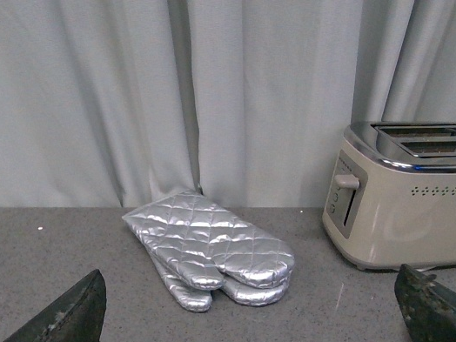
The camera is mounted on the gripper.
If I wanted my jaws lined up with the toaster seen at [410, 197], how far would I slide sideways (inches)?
Right: 9.6 inches

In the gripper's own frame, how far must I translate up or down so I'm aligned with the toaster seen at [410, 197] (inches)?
Down: 5.4 inches

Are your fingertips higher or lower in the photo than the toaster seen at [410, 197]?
Lower

